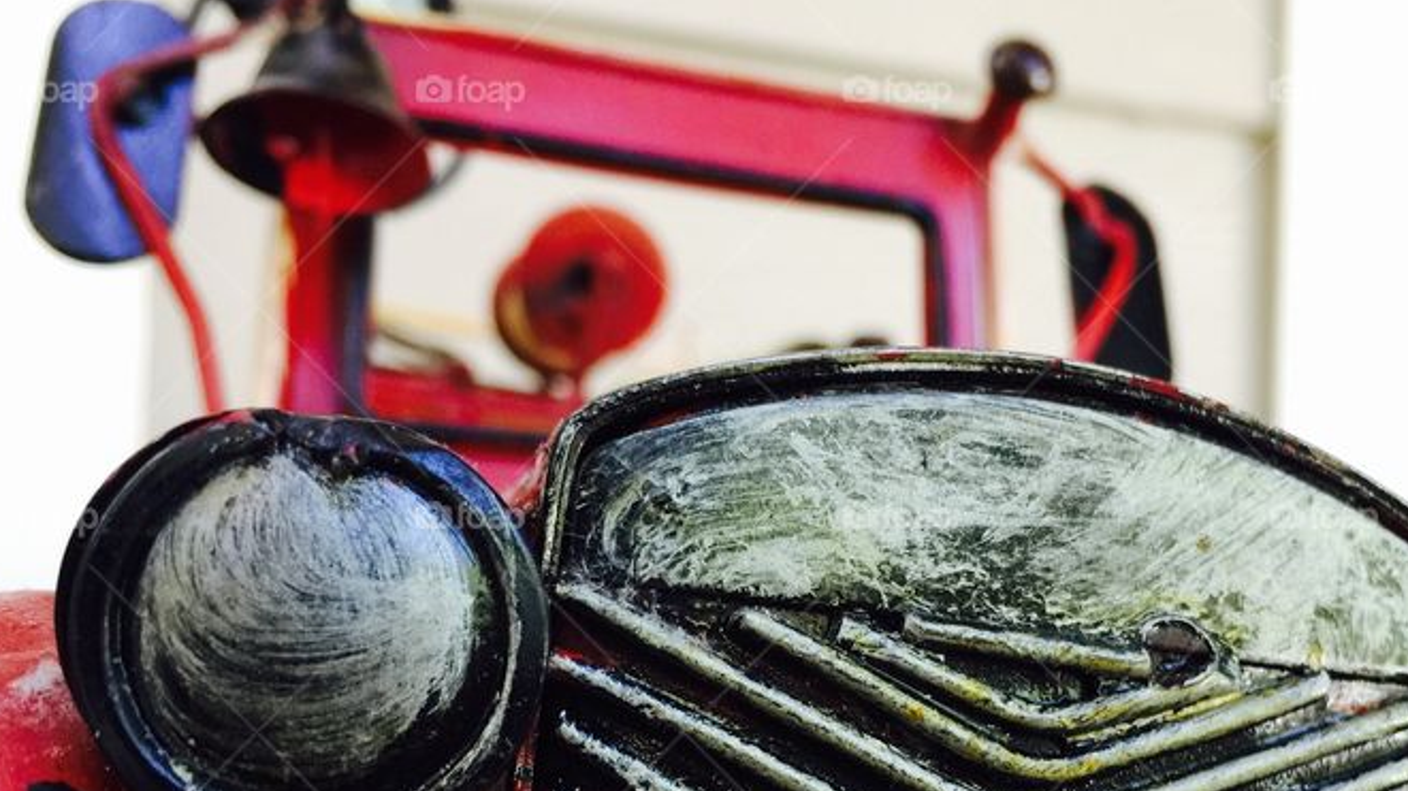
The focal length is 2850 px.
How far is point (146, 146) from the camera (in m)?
0.212
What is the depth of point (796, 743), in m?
0.157
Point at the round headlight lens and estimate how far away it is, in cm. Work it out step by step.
Pixel: (301, 632)
Edge pixels: (62, 572), (532, 691)
Apparent span = √((532 − 62)² + (691 − 572)²) = 485 px
Real span ≈ 2.5 cm
Distance = focal length × real span / apparent span = 2850 × 2.5 / 485 = 14.7 cm
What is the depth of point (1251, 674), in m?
0.163
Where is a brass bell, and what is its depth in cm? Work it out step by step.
Pixel: (323, 124)
Edge pixels: (248, 88), (429, 180)
Apparent span = √((429 − 248)² + (180 − 88)²) = 203 px
Real span ≈ 1.6 cm
Distance = focal length × real span / apparent span = 2850 × 1.6 / 203 = 22.5 cm
